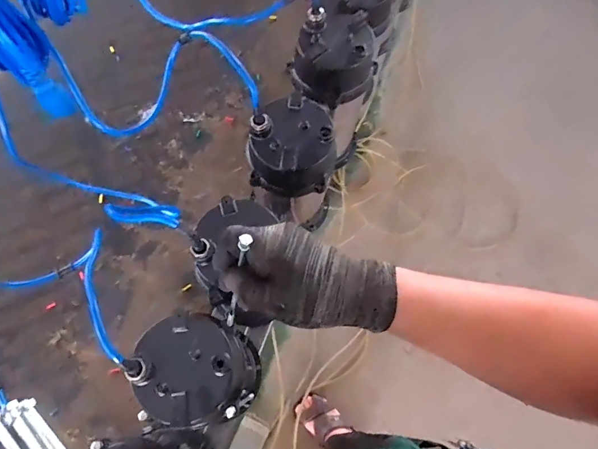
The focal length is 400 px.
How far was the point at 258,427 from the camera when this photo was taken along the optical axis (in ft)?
4.058

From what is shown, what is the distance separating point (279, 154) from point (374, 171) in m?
1.262

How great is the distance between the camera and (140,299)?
2.210ft

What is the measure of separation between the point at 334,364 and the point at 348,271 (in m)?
1.155

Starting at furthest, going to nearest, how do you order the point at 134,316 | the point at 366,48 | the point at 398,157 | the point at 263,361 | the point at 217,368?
the point at 398,157 > the point at 263,361 > the point at 134,316 > the point at 366,48 > the point at 217,368

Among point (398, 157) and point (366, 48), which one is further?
point (398, 157)

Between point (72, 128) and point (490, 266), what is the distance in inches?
60.31

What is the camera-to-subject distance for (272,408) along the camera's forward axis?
50.97 inches

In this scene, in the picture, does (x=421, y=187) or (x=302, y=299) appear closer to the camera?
(x=302, y=299)

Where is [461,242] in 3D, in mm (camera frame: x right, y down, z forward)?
(640, 71, 1671)

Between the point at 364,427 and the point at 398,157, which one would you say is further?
the point at 398,157

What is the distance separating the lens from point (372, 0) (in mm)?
643

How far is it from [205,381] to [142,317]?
0.302 m

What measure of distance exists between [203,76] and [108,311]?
53.0 centimetres

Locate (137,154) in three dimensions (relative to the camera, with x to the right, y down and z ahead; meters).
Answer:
(-0.320, -0.138, 0.770)

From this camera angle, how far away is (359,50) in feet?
1.900

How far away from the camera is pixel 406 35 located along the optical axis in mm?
1828

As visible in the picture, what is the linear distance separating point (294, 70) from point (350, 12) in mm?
110

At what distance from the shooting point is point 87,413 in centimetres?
61.9

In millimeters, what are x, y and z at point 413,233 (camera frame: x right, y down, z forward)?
(475, 37, 1743)

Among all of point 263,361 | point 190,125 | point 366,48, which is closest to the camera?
point 366,48

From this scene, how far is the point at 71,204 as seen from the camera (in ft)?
2.274

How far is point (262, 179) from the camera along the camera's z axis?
545mm
